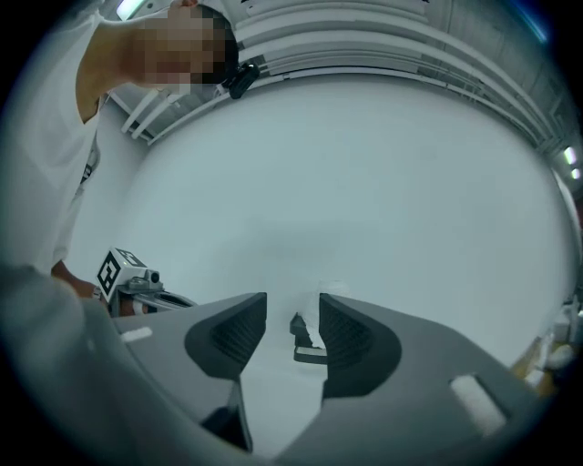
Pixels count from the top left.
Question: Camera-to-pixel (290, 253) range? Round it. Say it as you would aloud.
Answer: sixteen inches

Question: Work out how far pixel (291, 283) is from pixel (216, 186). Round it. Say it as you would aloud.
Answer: twenty-one inches

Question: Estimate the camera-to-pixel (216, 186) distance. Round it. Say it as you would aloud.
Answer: twenty-two inches

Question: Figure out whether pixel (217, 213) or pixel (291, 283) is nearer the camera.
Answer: pixel (291, 283)

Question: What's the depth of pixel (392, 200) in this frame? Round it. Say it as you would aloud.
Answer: fifteen inches

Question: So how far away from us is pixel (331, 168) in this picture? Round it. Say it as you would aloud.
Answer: eighteen inches

